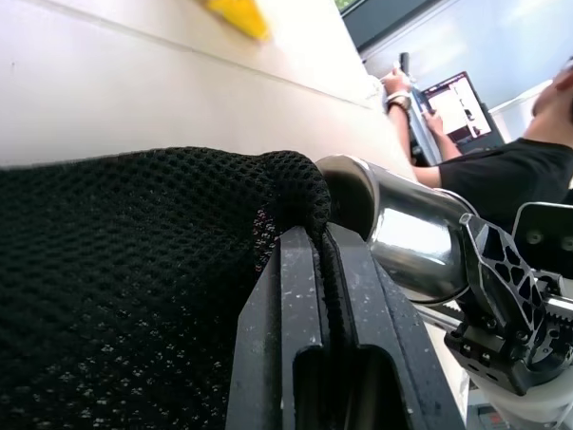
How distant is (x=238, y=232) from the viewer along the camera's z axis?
0.334 ft

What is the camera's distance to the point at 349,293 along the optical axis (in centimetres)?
6.3

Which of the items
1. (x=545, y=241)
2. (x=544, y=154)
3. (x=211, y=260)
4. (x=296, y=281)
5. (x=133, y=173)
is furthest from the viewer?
(x=544, y=154)

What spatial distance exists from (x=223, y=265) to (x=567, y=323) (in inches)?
6.24

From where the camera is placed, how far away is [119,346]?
0.245 feet

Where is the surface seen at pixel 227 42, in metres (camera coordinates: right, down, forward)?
(-0.044, -0.129, 0.281)

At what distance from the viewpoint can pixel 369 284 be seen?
6.5 centimetres

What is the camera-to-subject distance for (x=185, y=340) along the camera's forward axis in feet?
0.267

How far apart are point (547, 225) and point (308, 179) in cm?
15.3

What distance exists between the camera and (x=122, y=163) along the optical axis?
0.409ft

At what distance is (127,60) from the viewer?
18.5 centimetres

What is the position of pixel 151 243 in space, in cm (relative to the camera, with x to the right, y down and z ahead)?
(-3.4, 0.7, 9.3)

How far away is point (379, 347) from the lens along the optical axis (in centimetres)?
5.5

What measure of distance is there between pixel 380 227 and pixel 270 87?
22.2cm

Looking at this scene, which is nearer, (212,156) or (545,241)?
(212,156)

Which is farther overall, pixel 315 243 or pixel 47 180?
pixel 47 180

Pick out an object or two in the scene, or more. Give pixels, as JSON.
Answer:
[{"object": "laptop screen", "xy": [460, 106]}]

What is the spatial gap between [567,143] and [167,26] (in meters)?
0.930
